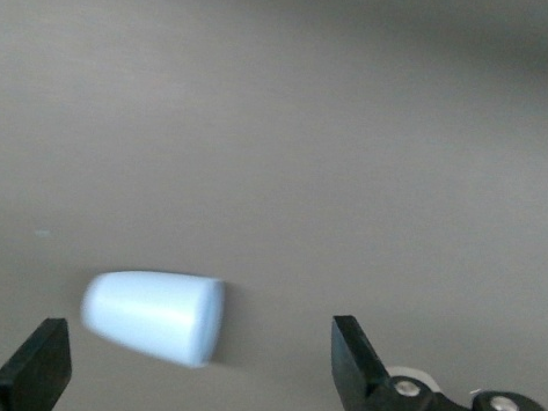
from the fingertips, is the cup at <155, 316> under 0.2m away
(yes/no)
no
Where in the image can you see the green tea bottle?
not in the image
